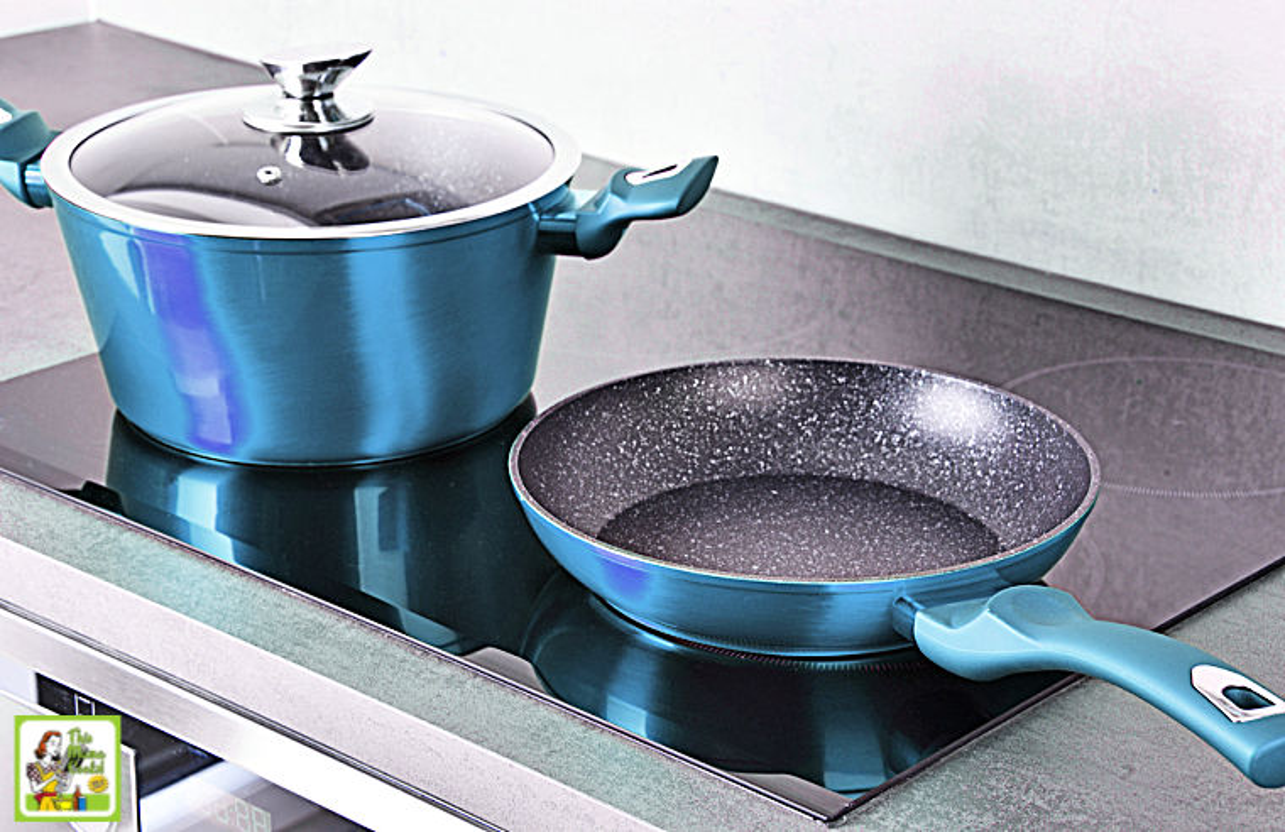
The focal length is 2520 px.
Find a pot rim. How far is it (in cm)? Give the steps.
Pixel: (208, 229)
Endpoints: (46, 178), (574, 173)
Span in the image = √((574 − 46)² + (178 − 173)²) = 528 px
Actual span ≈ 24.3 cm
Distance from the camera = focal length × actual span / span in the image = 2520 × 24.3 / 528 = 116.0 cm
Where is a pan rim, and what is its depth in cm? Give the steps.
Pixel: (803, 580)
Endpoints: (509, 474), (1098, 489)
Span in the image = √((1098 − 509)² + (489 − 474)²) = 589 px
Actual span ≈ 24.1 cm
Distance from the camera = focal length × actual span / span in the image = 2520 × 24.1 / 589 = 103.1 cm
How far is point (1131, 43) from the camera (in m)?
1.388
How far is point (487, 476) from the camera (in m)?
1.187
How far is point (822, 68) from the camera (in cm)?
155.4
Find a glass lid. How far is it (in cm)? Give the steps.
Pixel: (315, 158)
Endpoints: (71, 158), (574, 153)
Span in the image = √((574 − 71)² + (158 − 153)²) = 503 px
Actual span ≈ 23.6 cm
Distance from the camera = focal length × actual span / span in the image = 2520 × 23.6 / 503 = 118.2 cm
